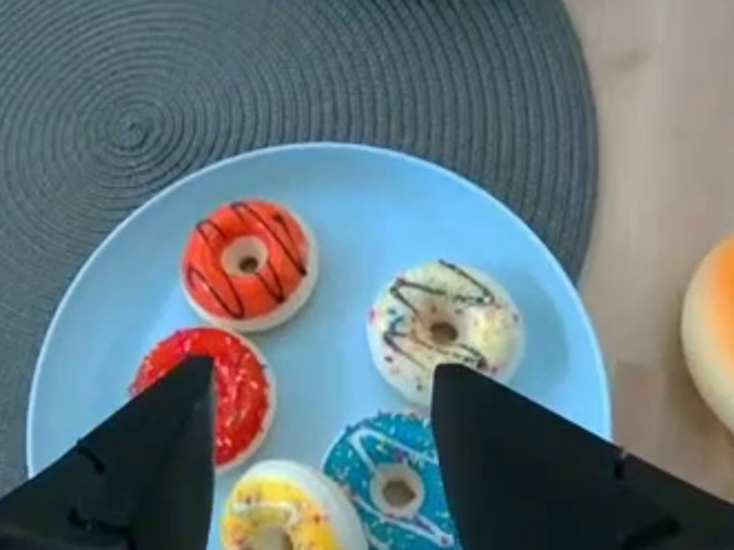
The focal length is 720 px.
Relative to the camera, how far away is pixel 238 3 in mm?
323

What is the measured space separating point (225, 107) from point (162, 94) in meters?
0.03

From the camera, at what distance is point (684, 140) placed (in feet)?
0.93

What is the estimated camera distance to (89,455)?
7.0cm

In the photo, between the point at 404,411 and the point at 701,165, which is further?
the point at 701,165

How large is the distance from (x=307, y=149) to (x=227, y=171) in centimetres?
3.1

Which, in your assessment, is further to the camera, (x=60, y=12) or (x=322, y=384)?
(x=60, y=12)

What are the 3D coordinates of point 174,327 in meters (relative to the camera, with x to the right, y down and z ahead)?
(-0.072, 0.019, 0.259)

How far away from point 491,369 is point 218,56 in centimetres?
18.3

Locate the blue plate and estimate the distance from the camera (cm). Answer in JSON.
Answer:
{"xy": [85, 393], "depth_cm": 24.3}

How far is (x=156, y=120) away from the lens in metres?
0.30

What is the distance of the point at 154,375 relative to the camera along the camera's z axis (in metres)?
0.23

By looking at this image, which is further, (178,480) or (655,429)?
(655,429)

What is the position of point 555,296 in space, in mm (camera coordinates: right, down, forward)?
(59, 7, 241)

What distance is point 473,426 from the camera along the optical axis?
9.4 cm

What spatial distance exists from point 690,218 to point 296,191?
0.461 feet

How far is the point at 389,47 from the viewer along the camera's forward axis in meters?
0.31

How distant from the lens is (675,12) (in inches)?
12.05
